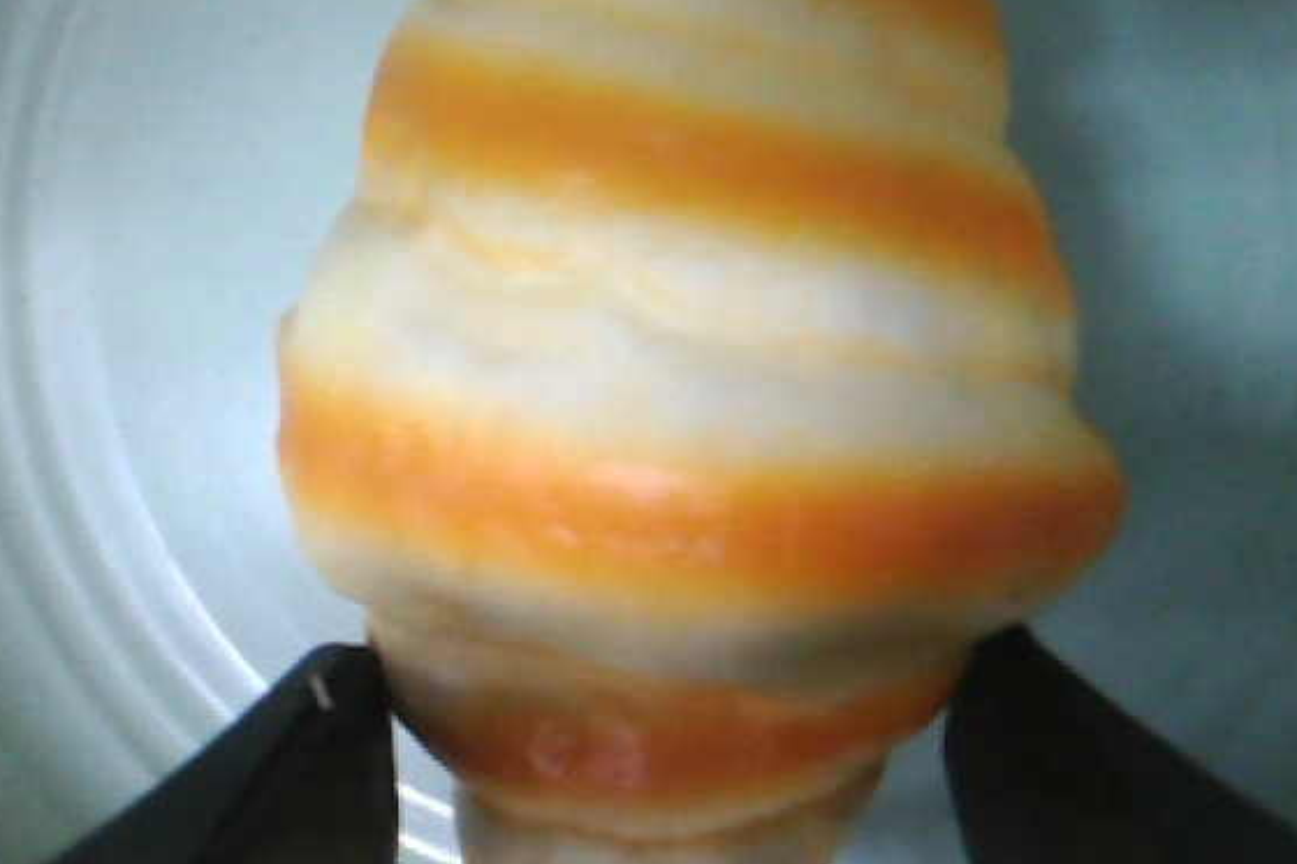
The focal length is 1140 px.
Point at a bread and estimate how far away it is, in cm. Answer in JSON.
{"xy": [684, 436], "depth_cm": 8.3}
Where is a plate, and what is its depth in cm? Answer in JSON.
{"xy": [144, 56], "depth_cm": 14.1}
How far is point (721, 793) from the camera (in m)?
0.095
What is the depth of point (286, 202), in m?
0.143
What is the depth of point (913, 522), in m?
0.085
